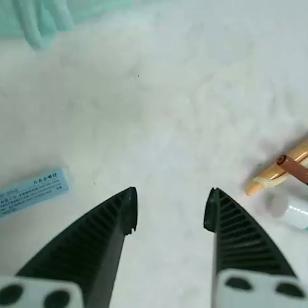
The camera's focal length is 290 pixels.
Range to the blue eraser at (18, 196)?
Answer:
17.8 cm
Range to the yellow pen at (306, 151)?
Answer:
20.9 cm
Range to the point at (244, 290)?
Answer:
7.2 cm
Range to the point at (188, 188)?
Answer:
20.4 cm
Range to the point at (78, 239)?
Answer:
9.6 cm
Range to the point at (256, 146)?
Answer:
21.4 cm
